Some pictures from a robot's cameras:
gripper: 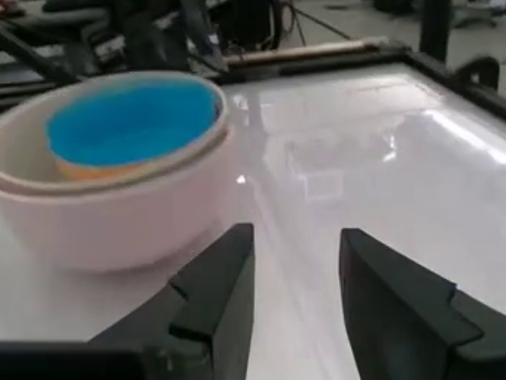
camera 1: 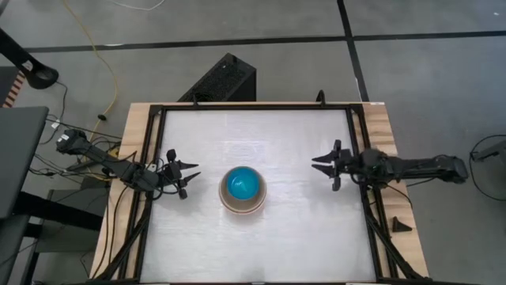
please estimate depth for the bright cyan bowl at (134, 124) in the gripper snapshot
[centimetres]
42.0 cm
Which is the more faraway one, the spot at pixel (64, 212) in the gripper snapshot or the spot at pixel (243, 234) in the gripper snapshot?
The spot at pixel (64, 212) in the gripper snapshot
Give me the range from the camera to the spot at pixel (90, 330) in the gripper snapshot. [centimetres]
30.5 cm
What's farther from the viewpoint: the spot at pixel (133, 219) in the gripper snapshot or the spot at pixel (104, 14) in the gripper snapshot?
The spot at pixel (104, 14) in the gripper snapshot
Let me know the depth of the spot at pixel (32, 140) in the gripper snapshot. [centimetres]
37.5 cm
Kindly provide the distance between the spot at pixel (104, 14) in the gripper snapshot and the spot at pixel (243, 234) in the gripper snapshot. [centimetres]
53.9 cm
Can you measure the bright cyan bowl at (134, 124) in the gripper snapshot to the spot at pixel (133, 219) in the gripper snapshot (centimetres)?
14.5 cm
